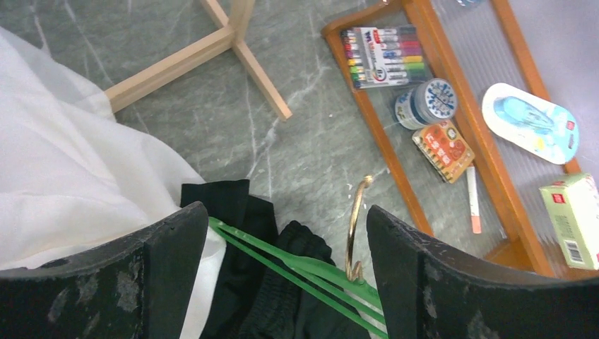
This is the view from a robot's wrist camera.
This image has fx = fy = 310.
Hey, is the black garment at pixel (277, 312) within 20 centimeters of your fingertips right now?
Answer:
Nope.
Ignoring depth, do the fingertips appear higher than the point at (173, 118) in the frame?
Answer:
Nope.
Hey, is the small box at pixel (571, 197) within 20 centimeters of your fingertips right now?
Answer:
Nope.
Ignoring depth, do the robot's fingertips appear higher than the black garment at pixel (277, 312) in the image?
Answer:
Yep.
